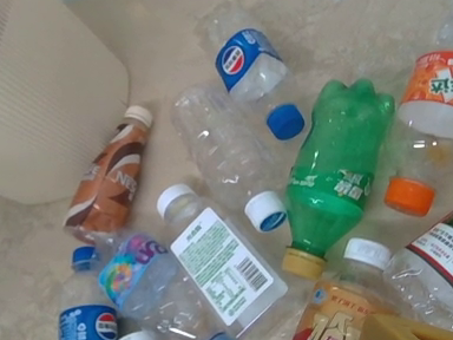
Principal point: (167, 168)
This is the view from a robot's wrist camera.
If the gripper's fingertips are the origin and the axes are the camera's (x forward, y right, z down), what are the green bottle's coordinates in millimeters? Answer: (266, 143, -73)
